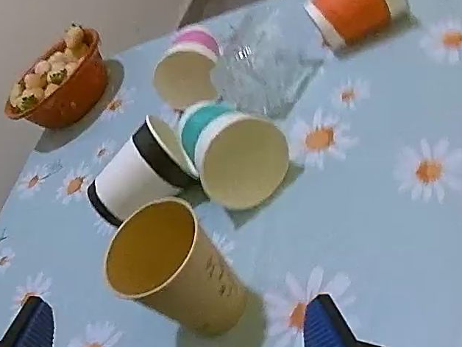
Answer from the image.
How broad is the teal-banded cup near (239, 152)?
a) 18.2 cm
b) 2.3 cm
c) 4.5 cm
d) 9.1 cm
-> d
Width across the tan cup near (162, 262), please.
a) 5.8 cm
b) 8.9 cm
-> a
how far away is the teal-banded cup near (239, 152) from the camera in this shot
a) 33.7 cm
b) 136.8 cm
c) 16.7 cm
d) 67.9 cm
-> a
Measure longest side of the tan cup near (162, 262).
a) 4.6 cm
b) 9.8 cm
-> b
